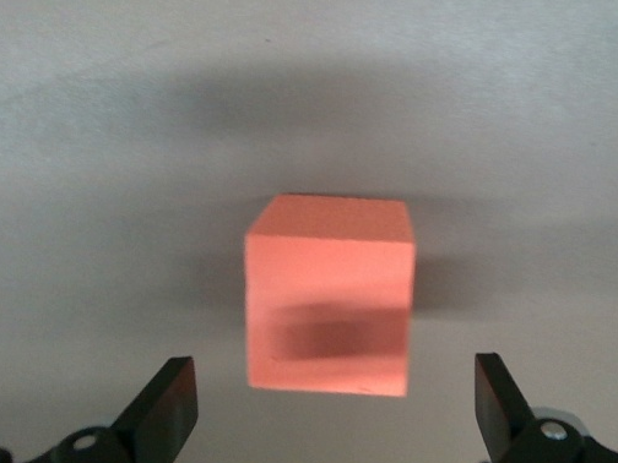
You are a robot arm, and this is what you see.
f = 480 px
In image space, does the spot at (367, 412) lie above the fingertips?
no
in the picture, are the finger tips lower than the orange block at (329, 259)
yes
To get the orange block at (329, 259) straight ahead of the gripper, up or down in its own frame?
up
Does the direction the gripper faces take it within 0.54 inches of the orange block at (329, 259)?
no
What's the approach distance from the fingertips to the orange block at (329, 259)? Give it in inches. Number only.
0.4
